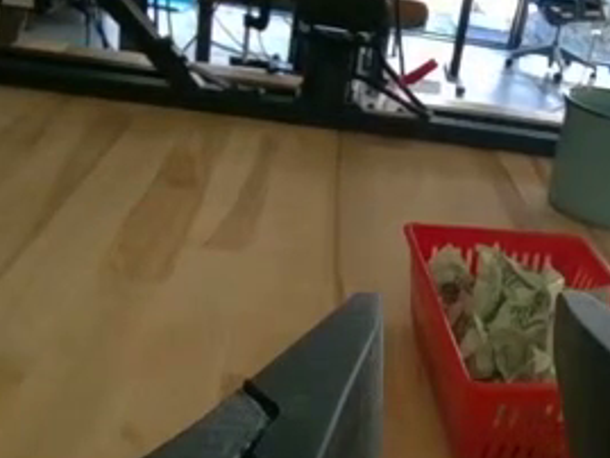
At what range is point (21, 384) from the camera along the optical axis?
35.6cm

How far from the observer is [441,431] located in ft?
1.15

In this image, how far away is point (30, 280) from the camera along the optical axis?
0.44 meters

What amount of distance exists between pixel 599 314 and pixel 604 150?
0.53 meters

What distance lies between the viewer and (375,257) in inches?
19.88

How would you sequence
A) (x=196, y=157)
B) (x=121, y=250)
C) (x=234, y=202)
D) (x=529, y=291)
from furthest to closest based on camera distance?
1. (x=196, y=157)
2. (x=234, y=202)
3. (x=121, y=250)
4. (x=529, y=291)

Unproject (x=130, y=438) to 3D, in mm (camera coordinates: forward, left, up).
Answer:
(331, 72, -89)

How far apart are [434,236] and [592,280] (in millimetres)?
94

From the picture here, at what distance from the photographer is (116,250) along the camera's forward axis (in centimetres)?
47.9

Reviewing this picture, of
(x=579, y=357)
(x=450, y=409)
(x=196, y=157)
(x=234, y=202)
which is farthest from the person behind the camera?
(x=196, y=157)

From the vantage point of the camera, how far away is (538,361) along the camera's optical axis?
32.9 cm

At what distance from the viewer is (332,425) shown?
0.07m

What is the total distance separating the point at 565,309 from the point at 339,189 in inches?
20.29

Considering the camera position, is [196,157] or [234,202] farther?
[196,157]

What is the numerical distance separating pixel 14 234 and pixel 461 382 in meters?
0.31

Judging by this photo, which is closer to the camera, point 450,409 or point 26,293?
point 450,409

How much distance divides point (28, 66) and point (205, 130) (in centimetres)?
19.6

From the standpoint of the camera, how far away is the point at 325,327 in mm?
94

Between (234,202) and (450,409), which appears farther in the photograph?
(234,202)

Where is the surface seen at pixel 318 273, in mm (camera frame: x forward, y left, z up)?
(477, -10, -28)

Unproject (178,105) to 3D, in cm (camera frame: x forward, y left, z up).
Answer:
(75.1, 12.1, 12.2)

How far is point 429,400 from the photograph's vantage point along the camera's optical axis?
1.214ft

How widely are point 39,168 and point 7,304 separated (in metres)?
0.19
